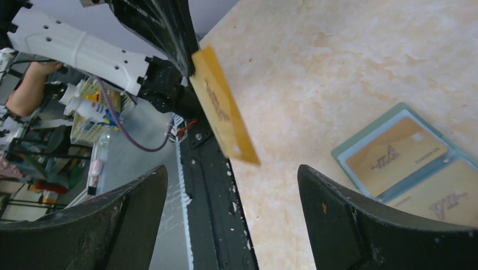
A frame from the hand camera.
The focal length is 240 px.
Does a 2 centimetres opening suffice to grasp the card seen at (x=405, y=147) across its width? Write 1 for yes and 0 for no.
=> 0
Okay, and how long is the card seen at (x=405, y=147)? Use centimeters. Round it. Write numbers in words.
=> nine centimetres
